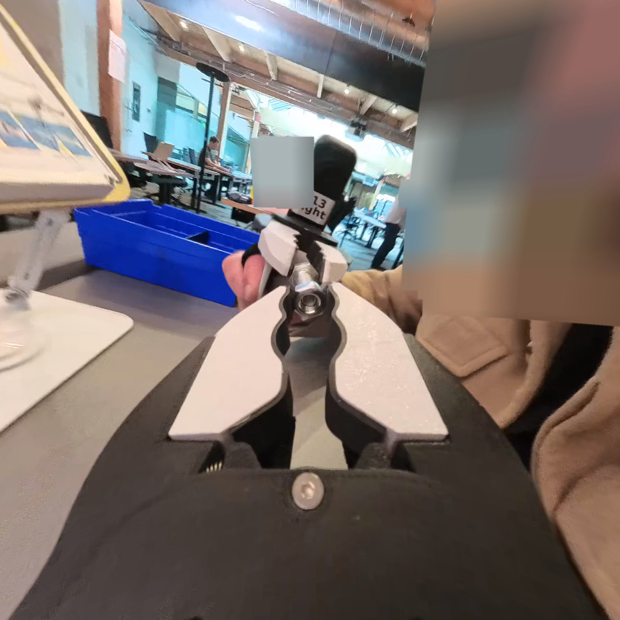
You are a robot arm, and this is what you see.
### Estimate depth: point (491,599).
Close to 3.8 cm.

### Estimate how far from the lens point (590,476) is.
Depth: 17.8 cm.

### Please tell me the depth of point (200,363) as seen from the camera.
It's 8.1 cm away.

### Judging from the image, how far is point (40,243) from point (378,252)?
I get 443.1 cm.

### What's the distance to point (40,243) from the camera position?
It's about 28.0 cm away.

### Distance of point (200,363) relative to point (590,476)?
It's about 26.5 cm.

